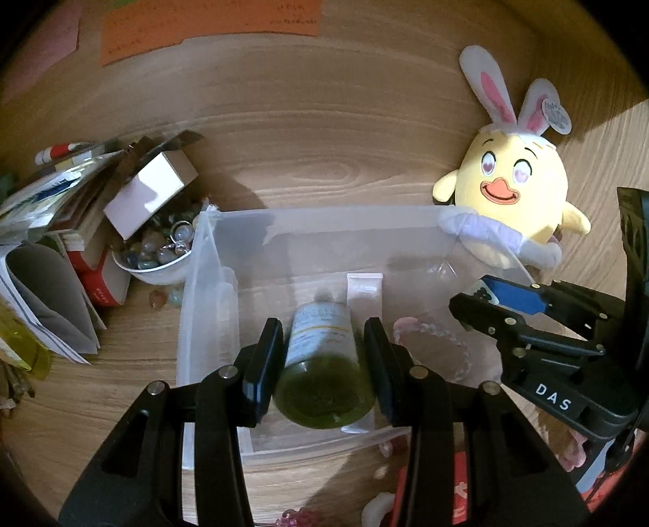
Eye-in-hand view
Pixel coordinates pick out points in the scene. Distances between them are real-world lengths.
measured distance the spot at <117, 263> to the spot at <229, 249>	0.104 metres
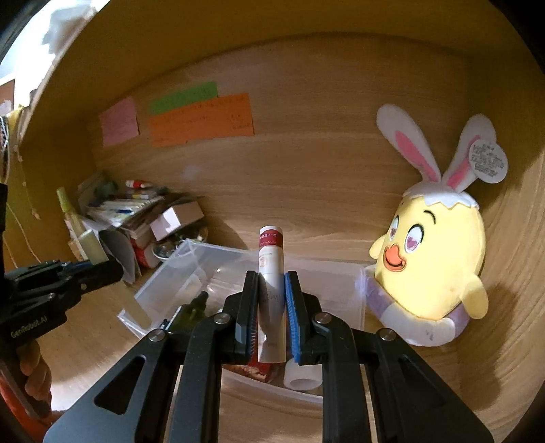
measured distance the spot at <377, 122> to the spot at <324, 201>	0.140 metres
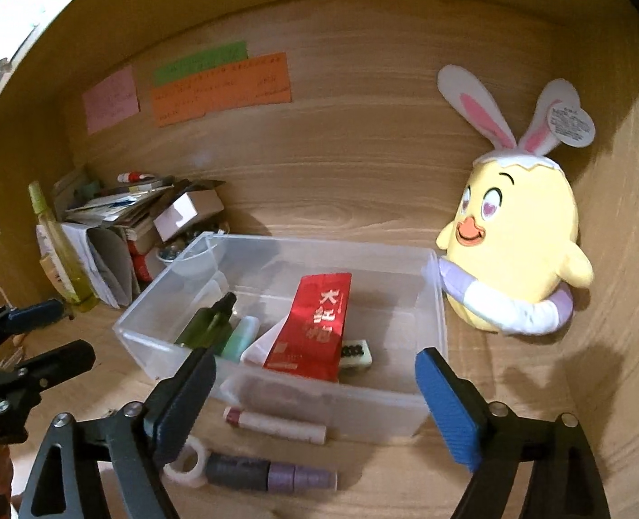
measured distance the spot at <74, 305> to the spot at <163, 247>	0.212 metres
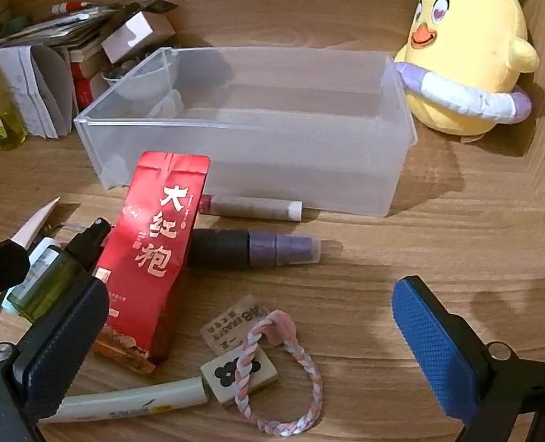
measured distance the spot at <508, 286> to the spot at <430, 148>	0.165 metres
